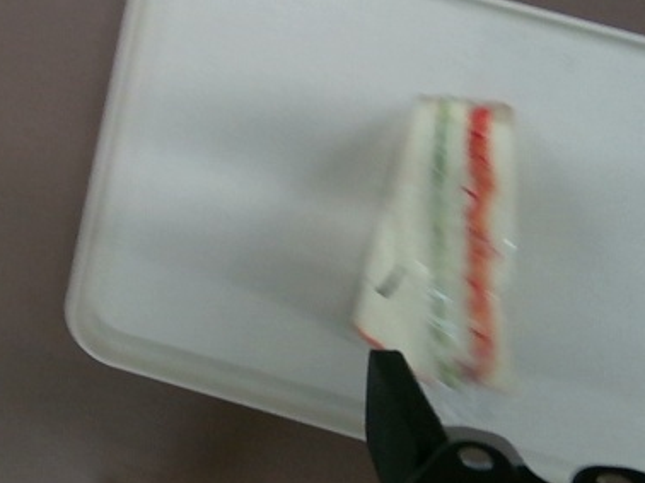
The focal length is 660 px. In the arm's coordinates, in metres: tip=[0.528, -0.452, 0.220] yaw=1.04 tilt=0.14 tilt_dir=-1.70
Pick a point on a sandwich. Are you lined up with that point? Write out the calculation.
Sandwich: at (451, 243)
Spot straight below the gripper: (250, 154)
Offset right in the image ≈ 0.105 m
Offset up in the image ≈ -0.035 m
Image right, in the arm's axes = (cos(yaw), sin(yaw)) = (cos(1.04), sin(1.04)) = (0.506, 0.862)
Image up, in the arm's axes = (-sin(yaw), cos(yaw)) = (-0.862, 0.506)
Move = offset right * image right + offset up * image up = 0.105 * (0.506, 0.862) + (-0.035) * (-0.862, 0.506) = (0.083, 0.073) m
New position = tip + move = (0.528, -0.452) + (0.083, 0.073) = (0.611, -0.379) m
Length of the move = sqrt(0.083^2 + 0.073^2) = 0.111 m
Lined up (within 0.02 m)? 0.111 >= 0.02, so no
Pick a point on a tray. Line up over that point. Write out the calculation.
Tray: at (241, 171)
Spot straight below the gripper: (250, 154)
Offset right in the image ≈ -0.006 m
Offset up in the image ≈ -0.010 m
Image right, in the arm's axes = (cos(yaw), sin(yaw)) = (cos(1.04), sin(1.04)) = (0.506, 0.862)
Image up, in the arm's axes = (-sin(yaw), cos(yaw)) = (-0.862, 0.506)
Move = offset right * image right + offset up * image up = -0.006 * (0.506, 0.862) + (-0.010) * (-0.862, 0.506) = (0.006, -0.010) m
New position = tip + move = (0.528, -0.452) + (0.006, -0.010) = (0.534, -0.462) m
Length of the move = sqrt(0.006^2 + (-0.010)^2) = 0.012 m
Lined up already (within 0.02 m)? 0.012 < 0.02, so yes
